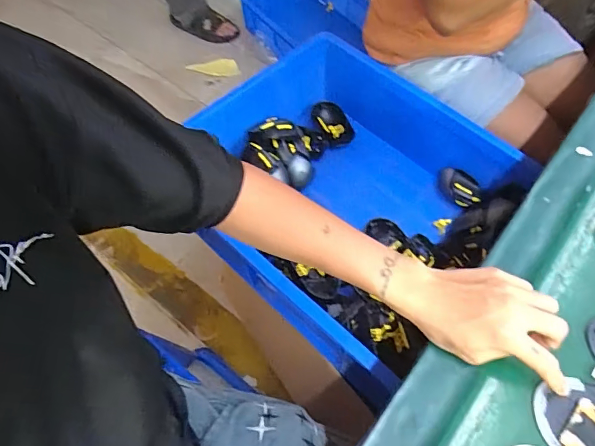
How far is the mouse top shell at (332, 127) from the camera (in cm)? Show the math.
Edges: (319, 101), (343, 145)
True span ≈ 11.0 cm
Apparent span = √((343 - 319)² + (145 - 101)²) = 50 px
Focal length ≈ 420 px
Depth = focal length × true span / apparent span = 420 × 11.0 / 50 = 92.4 cm
